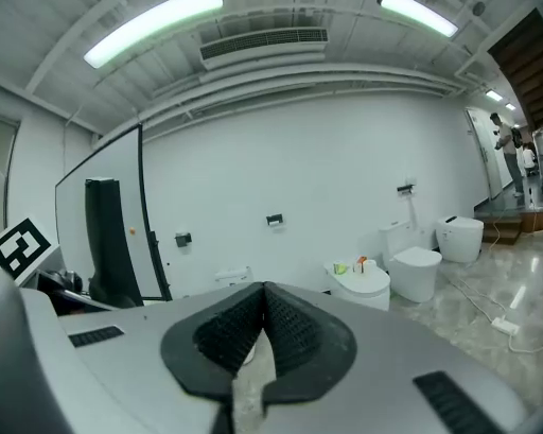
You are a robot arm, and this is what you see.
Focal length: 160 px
Say how far point [407, 144] is from point [379, 194]. (Unit: m) No need to be exact.
1.0
Say how far point [340, 161] is from point [247, 73]. (Unit: m) No need to be exact.
1.5
Say how far point [402, 127] is from point [314, 280]. (Unit: m) No need to be exact.
2.5
Is point [340, 161] less than 0.9 m from the camera? Return a boolean.
False
Need the camera-distance difference: point [407, 144] minus point [247, 73]. (Unit: m) No need to be exact.
0.5
